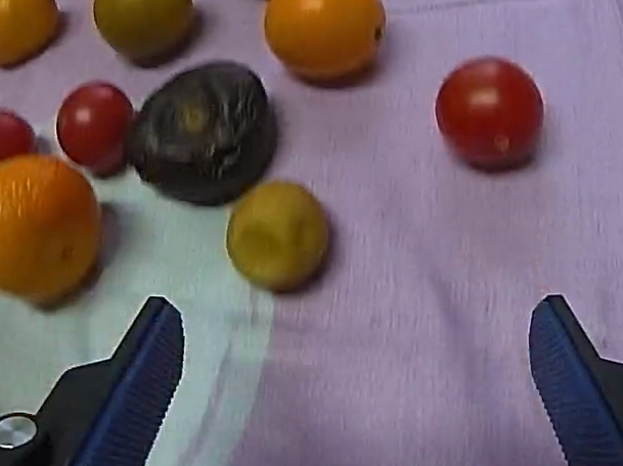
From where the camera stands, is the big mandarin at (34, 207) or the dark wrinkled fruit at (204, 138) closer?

That would be the big mandarin.

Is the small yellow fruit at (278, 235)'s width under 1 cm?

no

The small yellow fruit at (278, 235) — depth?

Around 15.1 cm.

